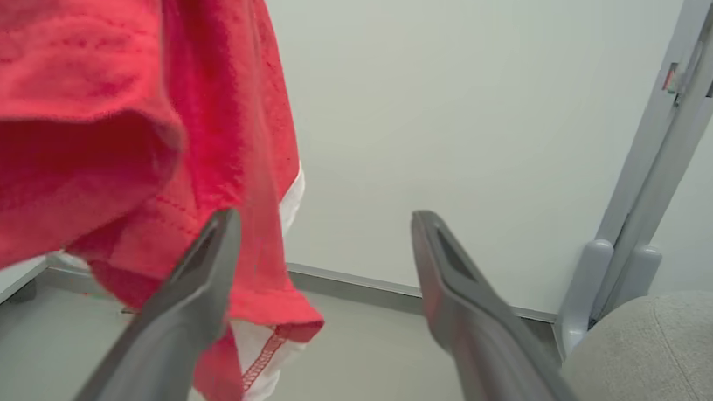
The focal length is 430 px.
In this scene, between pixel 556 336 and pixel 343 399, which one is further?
pixel 556 336

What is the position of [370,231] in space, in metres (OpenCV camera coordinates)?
(0.024, 0.055, 0.763)

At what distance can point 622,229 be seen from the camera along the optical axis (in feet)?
2.272

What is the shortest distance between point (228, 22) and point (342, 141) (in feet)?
1.885

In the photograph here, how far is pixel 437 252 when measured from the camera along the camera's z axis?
0.096 m

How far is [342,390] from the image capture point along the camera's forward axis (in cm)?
68.4

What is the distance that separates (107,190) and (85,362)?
0.755 m

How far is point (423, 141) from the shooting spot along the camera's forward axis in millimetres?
673

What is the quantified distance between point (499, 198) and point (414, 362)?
30.8 centimetres

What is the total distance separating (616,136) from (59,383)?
2.990 feet

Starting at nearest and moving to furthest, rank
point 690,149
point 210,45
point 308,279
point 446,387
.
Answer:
point 210,45, point 690,149, point 446,387, point 308,279

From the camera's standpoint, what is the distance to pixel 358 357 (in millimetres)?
745

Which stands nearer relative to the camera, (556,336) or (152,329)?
(152,329)

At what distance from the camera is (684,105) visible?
59.9 centimetres

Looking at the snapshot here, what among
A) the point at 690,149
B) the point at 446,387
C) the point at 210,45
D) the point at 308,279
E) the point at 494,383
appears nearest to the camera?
the point at 494,383

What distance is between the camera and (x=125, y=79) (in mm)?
80

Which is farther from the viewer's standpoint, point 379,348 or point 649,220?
point 379,348

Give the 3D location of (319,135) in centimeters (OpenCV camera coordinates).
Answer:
(-6.1, -10.5, 69.7)

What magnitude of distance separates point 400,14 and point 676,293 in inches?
17.83

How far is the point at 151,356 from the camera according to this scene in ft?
0.224

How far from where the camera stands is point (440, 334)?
89 millimetres

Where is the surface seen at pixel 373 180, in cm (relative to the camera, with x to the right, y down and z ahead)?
(2.7, -3.3, 71.6)
